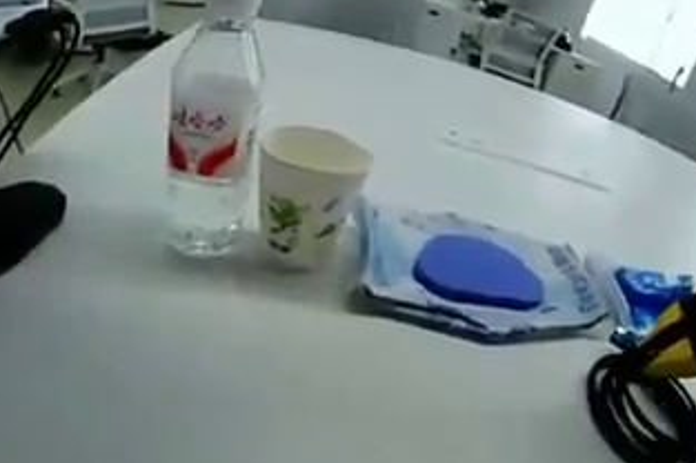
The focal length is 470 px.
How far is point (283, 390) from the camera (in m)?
0.24
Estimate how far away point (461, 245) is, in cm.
37.5
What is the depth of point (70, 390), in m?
0.20
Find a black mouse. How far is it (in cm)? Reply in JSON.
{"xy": [5, 221], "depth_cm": 23.6}
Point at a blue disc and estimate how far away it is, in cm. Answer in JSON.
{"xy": [470, 270], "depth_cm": 35.5}
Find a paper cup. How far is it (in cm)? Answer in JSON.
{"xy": [312, 203], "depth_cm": 27.8}
